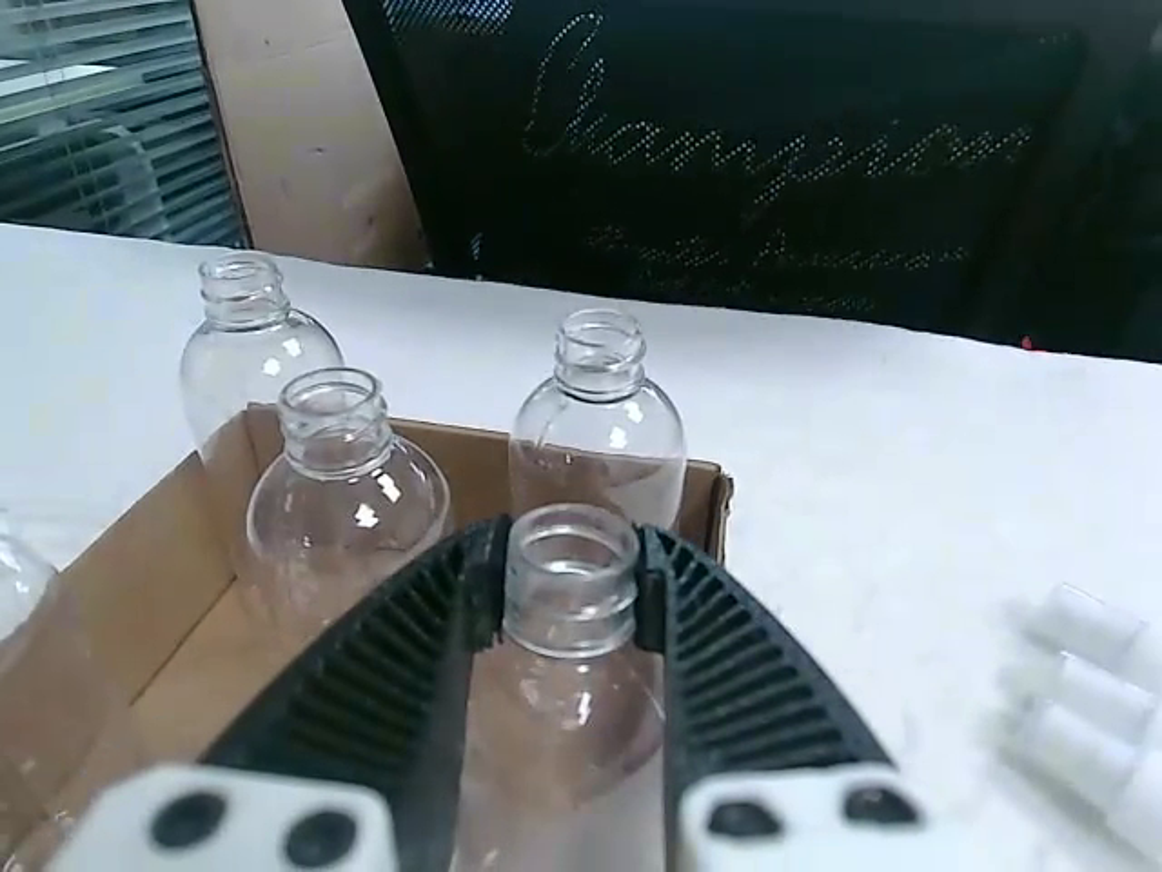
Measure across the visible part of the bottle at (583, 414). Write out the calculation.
Physical size: about 3.5 cm
Edge pixels: (522, 409), (679, 422)
Size in pixels = sqrt((679 - 522)^2 + (422 - 409)^2) = 158 px
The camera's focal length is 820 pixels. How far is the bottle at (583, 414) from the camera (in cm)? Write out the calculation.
Depth = focal length * physical size / size in pixels = 820 * 3.5 / 158 = 18.2 cm
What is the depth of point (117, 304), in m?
0.432
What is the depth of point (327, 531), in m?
0.154
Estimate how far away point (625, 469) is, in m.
0.172
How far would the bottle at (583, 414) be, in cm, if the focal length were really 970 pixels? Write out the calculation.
Depth = focal length * physical size / size in pixels = 970 * 3.5 / 158 = 21.5 cm
